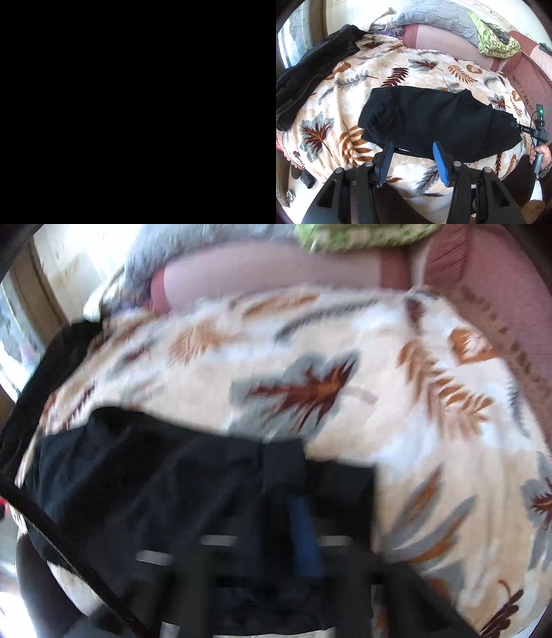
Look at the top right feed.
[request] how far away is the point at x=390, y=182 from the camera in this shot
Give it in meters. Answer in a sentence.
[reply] Relative to the camera, the point at x=390, y=182 sits at a depth of 0.172 meters.
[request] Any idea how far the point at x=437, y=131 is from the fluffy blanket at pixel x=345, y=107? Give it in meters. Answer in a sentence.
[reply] Taking depth into account, the point at x=437, y=131 and the fluffy blanket at pixel x=345, y=107 are 0.233 meters apart.
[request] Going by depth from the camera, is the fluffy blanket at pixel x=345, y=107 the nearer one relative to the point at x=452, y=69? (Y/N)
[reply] Y.
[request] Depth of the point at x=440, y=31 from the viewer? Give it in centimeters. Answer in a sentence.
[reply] The depth of the point at x=440, y=31 is 52.7 centimeters.
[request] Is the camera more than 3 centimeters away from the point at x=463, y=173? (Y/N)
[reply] Y.
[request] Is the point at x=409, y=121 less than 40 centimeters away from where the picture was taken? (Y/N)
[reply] Y.
